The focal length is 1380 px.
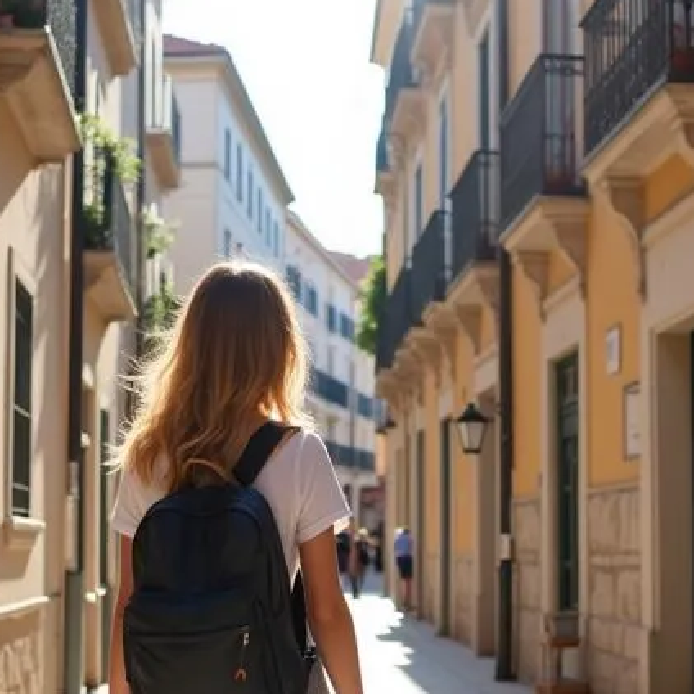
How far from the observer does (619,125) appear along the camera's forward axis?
855 centimetres

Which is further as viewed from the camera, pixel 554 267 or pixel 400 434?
pixel 400 434

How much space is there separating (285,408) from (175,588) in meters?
0.44

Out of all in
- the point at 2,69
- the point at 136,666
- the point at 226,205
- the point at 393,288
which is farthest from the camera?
the point at 226,205

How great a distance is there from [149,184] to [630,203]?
10.4 m

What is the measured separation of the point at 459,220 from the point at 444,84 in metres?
4.30

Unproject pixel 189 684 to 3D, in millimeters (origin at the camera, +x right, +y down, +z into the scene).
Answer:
(-259, 553, 2227)

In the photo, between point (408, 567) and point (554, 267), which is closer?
point (554, 267)

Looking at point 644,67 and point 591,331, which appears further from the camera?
point 591,331

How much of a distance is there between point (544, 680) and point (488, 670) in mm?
3287

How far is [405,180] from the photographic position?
23682mm

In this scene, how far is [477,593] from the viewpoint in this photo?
1517 centimetres

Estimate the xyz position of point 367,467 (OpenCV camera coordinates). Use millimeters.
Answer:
(815, 4772, 54409)

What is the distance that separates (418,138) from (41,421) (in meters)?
14.0

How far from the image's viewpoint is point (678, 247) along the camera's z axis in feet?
27.8

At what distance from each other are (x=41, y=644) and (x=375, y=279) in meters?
18.7

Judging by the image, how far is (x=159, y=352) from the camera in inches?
106

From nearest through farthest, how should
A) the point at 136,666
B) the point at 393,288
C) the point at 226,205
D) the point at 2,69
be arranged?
the point at 136,666 < the point at 2,69 < the point at 393,288 < the point at 226,205

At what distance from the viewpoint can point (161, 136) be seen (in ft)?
57.8

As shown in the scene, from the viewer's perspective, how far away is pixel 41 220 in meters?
9.15

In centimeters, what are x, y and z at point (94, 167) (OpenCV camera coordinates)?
(-204, -143, 1150)

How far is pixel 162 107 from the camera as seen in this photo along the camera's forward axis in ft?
70.2

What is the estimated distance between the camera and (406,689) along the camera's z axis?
11.7m
